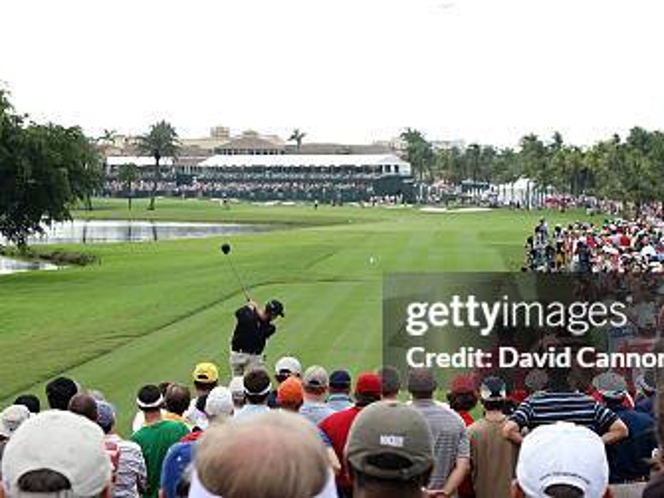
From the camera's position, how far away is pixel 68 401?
857 centimetres

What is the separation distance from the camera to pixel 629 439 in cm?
832

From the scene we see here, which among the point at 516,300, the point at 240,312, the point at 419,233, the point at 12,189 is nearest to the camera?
the point at 516,300

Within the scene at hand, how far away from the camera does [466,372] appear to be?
963 centimetres

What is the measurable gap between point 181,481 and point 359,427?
2.56m

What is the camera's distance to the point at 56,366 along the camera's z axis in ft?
64.5

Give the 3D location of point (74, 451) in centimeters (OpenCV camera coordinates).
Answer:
(-95, 74, 419)

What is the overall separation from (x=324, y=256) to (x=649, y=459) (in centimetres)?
4075

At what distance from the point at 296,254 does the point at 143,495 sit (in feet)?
139

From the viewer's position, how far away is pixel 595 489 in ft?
16.7

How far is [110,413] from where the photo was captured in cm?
857

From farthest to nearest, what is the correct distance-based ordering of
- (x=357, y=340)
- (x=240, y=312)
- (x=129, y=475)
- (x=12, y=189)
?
1. (x=12, y=189)
2. (x=357, y=340)
3. (x=240, y=312)
4. (x=129, y=475)

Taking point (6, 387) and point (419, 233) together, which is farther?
point (419, 233)

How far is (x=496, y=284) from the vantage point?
10.7 m

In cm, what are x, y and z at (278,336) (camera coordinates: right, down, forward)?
(-108, 176, 2321)

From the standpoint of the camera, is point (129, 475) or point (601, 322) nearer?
point (129, 475)

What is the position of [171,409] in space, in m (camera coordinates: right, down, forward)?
(-1.25, 1.25, 8.89)

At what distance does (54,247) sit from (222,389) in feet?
217

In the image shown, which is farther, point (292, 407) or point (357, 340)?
point (357, 340)

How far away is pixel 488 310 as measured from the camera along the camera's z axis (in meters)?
9.14

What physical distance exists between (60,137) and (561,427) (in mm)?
48973

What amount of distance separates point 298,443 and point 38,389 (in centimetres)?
1503

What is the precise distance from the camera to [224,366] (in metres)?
19.9
